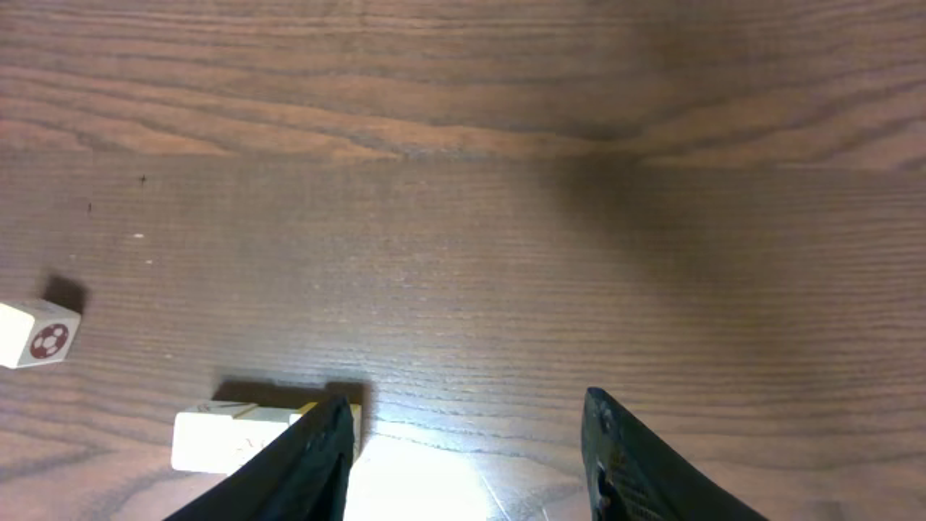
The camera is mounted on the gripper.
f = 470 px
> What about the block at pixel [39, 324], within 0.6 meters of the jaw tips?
Yes.
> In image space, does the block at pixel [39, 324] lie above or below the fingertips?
Above.
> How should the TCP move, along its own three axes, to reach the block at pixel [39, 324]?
0.232 meters to the left, then 0.069 meters down, then 0.145 meters forward.
